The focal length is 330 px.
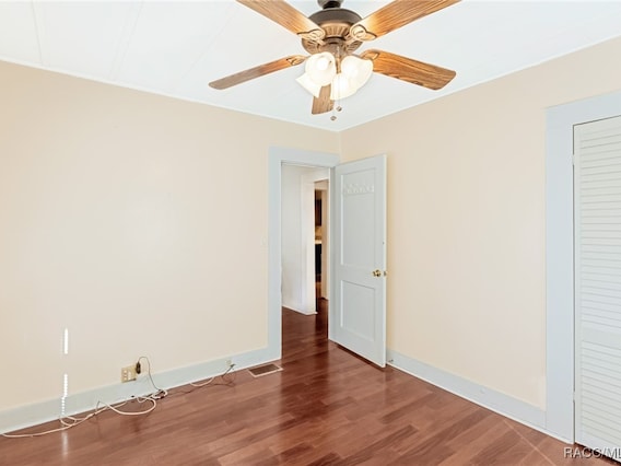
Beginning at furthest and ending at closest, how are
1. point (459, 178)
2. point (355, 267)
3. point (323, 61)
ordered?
point (355, 267)
point (459, 178)
point (323, 61)

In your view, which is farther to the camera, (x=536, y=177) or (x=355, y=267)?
(x=355, y=267)

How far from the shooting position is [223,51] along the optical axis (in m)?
2.03

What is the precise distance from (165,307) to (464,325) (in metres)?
2.51

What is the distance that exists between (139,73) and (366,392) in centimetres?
306

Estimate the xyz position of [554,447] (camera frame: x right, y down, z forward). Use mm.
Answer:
(1529, 1349, 2132)

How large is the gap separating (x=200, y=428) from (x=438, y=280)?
223 centimetres

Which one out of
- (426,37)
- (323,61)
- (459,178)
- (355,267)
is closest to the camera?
(323,61)

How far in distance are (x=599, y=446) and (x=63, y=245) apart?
376 centimetres

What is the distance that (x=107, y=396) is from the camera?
8.04ft

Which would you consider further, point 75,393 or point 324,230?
point 324,230

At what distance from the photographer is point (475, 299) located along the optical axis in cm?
269

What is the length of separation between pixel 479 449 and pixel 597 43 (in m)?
2.59

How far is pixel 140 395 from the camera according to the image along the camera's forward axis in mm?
2596

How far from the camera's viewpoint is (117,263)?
8.28 ft

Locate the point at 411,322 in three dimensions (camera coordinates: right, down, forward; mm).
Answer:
(953, 846, 3158)

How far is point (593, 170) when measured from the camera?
2.10 m

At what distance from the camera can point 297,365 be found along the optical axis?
128 inches

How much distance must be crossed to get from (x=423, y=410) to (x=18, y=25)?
11.8 feet

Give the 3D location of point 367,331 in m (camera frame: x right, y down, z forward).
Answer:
(0.59, 1.02, 3.41)

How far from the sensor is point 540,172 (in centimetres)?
233

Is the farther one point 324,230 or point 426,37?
point 324,230

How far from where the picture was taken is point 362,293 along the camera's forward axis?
350 cm
